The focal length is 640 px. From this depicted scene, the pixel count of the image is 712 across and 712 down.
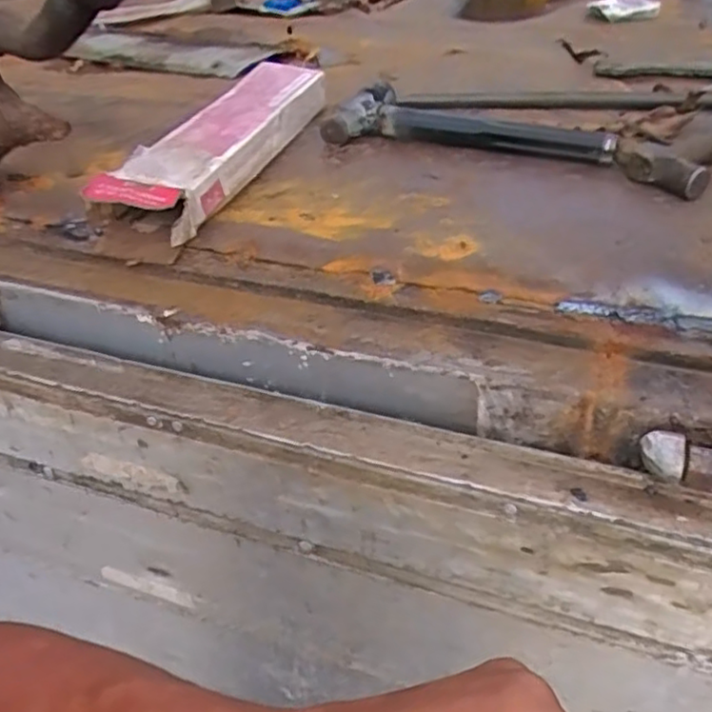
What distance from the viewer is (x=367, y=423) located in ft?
1.44

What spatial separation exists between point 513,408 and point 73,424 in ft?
1.06

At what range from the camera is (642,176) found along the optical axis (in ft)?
1.83

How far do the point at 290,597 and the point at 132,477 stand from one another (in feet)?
0.50

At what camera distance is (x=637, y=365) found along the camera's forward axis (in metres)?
0.41

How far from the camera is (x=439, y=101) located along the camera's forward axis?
727 millimetres

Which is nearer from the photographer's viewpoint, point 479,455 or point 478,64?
point 479,455

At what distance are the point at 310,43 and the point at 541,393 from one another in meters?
0.79

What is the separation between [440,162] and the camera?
0.61m

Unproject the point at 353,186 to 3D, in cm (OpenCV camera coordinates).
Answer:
(-0.2, -15.6, 59.1)

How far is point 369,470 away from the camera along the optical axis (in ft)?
1.35

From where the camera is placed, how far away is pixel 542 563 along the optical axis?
1.319 ft

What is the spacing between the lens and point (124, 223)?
532 mm

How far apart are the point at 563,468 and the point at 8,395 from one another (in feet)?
1.35

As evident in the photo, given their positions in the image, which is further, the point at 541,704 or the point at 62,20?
the point at 62,20

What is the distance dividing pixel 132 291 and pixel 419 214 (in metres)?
0.24

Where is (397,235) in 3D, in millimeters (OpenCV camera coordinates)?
(32, -95, 506)

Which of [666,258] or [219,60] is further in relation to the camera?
[219,60]

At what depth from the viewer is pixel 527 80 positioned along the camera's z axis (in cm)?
87.5

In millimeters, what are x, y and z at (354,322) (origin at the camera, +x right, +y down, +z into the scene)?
(-1, -24, 454)

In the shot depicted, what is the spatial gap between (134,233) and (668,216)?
428 millimetres

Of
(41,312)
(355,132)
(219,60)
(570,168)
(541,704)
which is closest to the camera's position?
(541,704)

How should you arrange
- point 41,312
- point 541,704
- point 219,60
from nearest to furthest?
point 541,704 < point 41,312 < point 219,60
